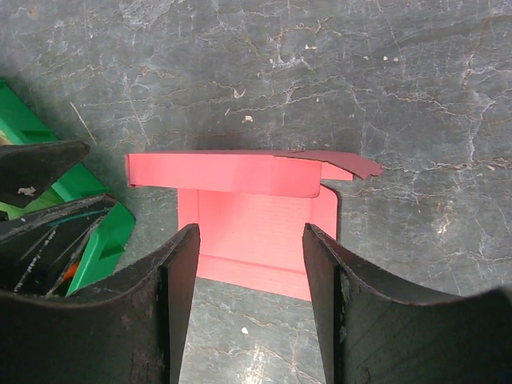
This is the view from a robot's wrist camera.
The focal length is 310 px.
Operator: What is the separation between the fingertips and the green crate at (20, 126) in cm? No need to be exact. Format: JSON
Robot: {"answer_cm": 37}
